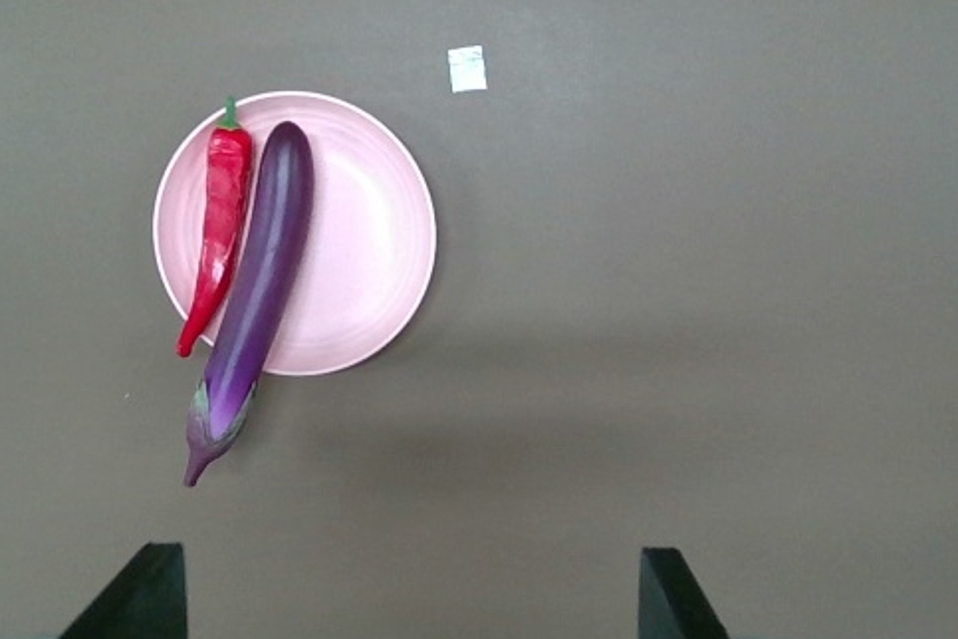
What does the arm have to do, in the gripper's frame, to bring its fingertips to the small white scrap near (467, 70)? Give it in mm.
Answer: Should be 12 millimeters to the right, 170 millimeters up and 392 millimeters forward.
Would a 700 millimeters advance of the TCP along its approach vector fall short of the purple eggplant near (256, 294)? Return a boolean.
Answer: false
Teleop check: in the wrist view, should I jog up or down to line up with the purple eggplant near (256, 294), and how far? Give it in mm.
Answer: You need 18 millimeters up.
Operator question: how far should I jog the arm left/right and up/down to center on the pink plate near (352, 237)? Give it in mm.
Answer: About 71 millimeters to the left and 53 millimeters up.
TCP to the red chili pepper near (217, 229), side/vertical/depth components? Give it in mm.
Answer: Move the gripper 160 millimeters to the left, 60 millimeters up and 371 millimeters forward.
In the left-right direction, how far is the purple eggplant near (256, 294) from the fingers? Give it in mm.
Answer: It comes to 125 millimeters to the left.
